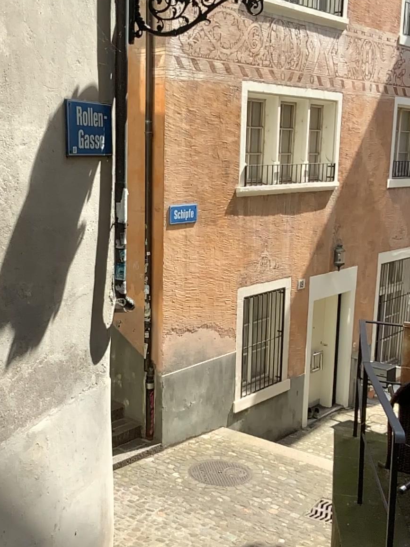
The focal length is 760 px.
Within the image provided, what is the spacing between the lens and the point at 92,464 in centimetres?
477

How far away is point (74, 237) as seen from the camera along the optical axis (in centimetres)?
433

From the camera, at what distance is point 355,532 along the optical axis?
171 inches

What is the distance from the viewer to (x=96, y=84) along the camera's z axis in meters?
4.39

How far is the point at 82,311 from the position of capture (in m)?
4.54

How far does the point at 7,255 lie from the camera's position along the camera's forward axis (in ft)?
12.4

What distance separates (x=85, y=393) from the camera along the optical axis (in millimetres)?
4658

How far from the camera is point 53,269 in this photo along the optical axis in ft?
13.6

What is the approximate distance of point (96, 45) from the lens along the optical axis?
4.39m
